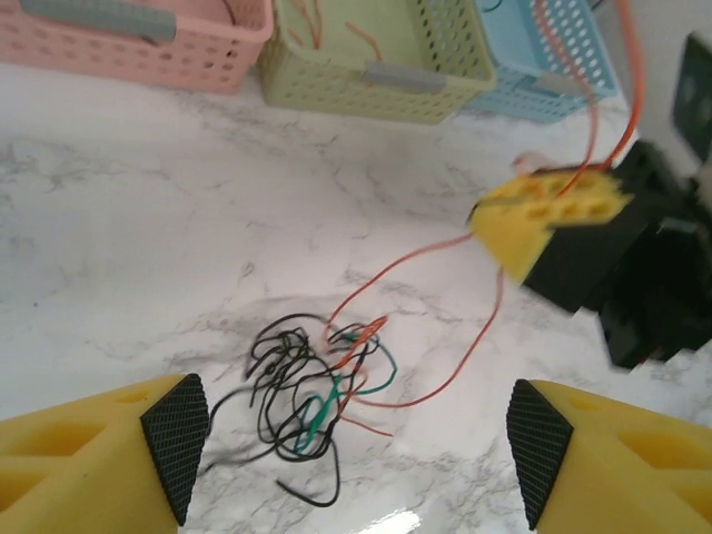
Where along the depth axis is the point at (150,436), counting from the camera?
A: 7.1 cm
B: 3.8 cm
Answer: A: 7.1 cm
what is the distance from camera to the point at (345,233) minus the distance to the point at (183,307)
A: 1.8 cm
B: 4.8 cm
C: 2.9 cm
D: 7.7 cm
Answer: D: 7.7 cm
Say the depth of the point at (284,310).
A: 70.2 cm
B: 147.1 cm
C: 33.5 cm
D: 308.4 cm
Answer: C: 33.5 cm
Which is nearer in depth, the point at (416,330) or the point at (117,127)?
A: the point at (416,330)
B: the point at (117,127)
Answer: B: the point at (117,127)
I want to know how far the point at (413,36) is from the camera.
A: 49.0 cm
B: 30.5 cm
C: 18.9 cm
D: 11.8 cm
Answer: A: 49.0 cm
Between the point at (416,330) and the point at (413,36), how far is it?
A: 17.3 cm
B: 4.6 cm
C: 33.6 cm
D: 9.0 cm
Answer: C: 33.6 cm
